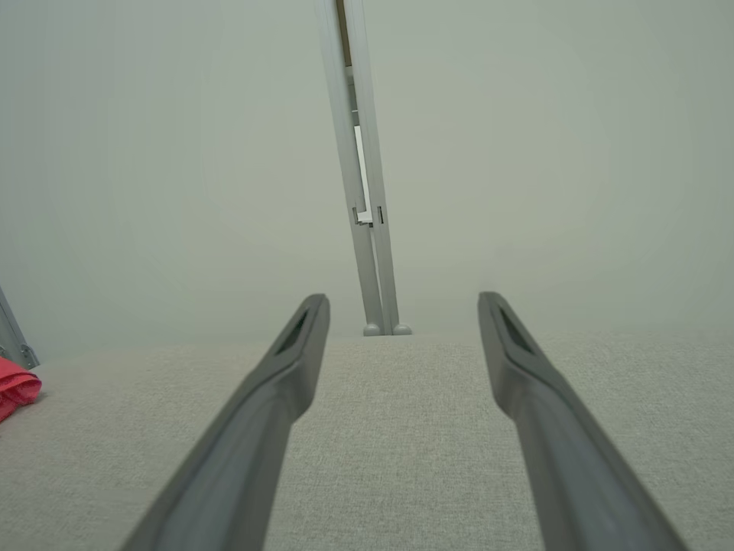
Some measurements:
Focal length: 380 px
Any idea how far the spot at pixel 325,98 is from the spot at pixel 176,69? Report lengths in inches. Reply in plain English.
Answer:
Straight-line distance, the spot at pixel 325,98 to the spot at pixel 176,69: 12.1 inches.
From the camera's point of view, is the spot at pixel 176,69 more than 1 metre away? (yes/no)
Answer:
No
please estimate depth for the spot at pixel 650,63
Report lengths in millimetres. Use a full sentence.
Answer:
Relative to the camera, the spot at pixel 650,63 sits at a depth of 593 millimetres.
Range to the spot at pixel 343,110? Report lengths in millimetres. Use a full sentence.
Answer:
In camera coordinates, the spot at pixel 343,110 has a depth of 721 millimetres.
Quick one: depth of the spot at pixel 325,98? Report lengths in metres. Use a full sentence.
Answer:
The spot at pixel 325,98 has a depth from the camera of 0.721 metres.
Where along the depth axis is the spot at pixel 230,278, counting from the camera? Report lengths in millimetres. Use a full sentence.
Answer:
The distance between the lens and the spot at pixel 230,278 is 889 millimetres.
